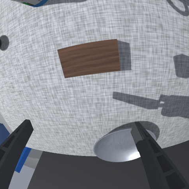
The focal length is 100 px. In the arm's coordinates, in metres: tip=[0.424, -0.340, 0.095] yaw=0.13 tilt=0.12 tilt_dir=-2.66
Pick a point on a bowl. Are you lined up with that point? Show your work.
Bowl: at (118, 146)
Where the gripper would land: (91, 82)
Offset right in the image ≈ 0.093 m
Offset up in the image ≈ -0.203 m
Image right, in the arm's axes = (cos(yaw), sin(yaw)) = (cos(0.13), sin(0.13)) = (0.992, 0.130)
Image up, in the arm's axes = (-sin(yaw), cos(yaw)) = (-0.130, 0.992)
Move = offset right * image right + offset up * image up = 0.093 * (0.992, 0.130) + (-0.203) * (-0.130, 0.992) = (0.119, -0.189) m
Target = tip + move = (0.424, -0.340) + (0.119, -0.189) = (0.543, -0.529) m
Length of the move = sqrt(0.119^2 + (-0.189)^2) = 0.223 m
Lined up (within 0.02 m)? 0.223 >= 0.02, so no
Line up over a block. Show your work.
Block: at (89, 58)
Where the gripper would land: (91, 82)
Offset right in the image ≈ -0.001 m
Offset up in the image ≈ 0.053 m
Image right, in the arm's axes = (cos(yaw), sin(yaw)) = (cos(0.13), sin(0.13)) = (0.992, 0.130)
Image up, in the arm's axes = (-sin(yaw), cos(yaw)) = (-0.130, 0.992)
Move = offset right * image right + offset up * image up = -0.001 * (0.992, 0.130) + 0.053 * (-0.130, 0.992) = (-0.008, 0.052) m
Target = tip + move = (0.424, -0.340) + (-0.008, 0.052) = (0.416, -0.288) m
Length of the move = sqrt((-0.008)^2 + 0.052^2) = 0.053 m
Lined up to begin with (within 0.02 m)? 0.053 >= 0.02, so no
